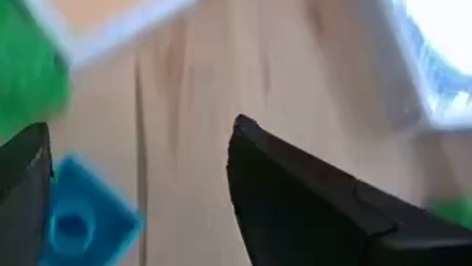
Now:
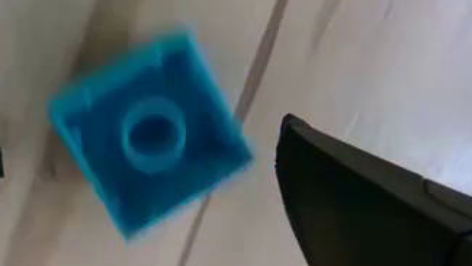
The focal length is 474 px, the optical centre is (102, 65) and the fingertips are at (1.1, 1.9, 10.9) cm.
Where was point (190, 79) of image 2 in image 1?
[86, 182]
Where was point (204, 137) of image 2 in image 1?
[113, 219]
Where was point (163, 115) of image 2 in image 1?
[76, 211]
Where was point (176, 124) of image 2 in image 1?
[87, 215]
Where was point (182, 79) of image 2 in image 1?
[80, 185]
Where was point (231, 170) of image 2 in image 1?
[128, 234]
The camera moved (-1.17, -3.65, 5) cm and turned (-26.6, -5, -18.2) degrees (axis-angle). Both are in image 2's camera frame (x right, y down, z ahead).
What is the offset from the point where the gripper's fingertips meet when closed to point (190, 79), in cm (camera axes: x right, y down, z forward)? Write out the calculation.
Same point in image 1: (86, 182)
Lens distortion: small
Without the rotation = (86, 182) rotated by (26.6, 5, 18.2) degrees = (127, -43)
Disparity in y = -43 - 79 = -122 px
Pixels from centre = -43 - 65 = -108 px
Depth = (focal length * move down - pixels from centre * move ahead) / disparity = (474 * (-3.65) - (-108) * 5) / (-122) = (-1730.1 - (-540)) / (-122) = -1190.1 / (-122) = 9.8 cm
Right of the camera = (x - centre x) * depth / focal length = (190 - 102) * 9.8 / 474 = 1.8 cm
Down from the camera = (y - centre y) * depth / focal length = (79 - 65) * 9.8 / 474 = 0.3 cm
From the fingertips = (right, down, depth) - fingertips = (1.8, 0.3, 9.8) - (1.1, 1.9, 10.9) = (0.7, -1.6, -1.1) cm
Is that point where the fingertips would close? no
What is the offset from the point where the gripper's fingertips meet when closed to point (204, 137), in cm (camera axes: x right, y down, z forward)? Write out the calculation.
Same point in image 1: (113, 219)
Lens distortion: small
Without the rotation = (113, 219) rotated by (26.6, 5, 18.2) degrees = (141, -1)
Disparity in y = -1 - 137 = -138 px
Pixels from centre = -1 - 65 = -66 px
Depth = (focal length * move down - pixels from centre * move ahead) / disparity = (474 * (-3.65) - (-66) * 5) / (-138) = (-1730.1 - (-330)) / (-138) = -1400.1 / (-138) = 10.1 cm
Right of the camera = (x - centre x) * depth / focal length = (204 - 102) * 10.1 / 474 = 2.2 cm
Down from the camera = (y - centre y) * depth / focal length = (137 - 65) * 10.1 / 474 = 1.5 cm
From the fingertips = (right, down, depth) - fingertips = (2.2, 1.5, 10.1) - (1.1, 1.9, 10.9) = (1.1, -0.4, -0.8) cm
Is that point where the fingertips would close? yes
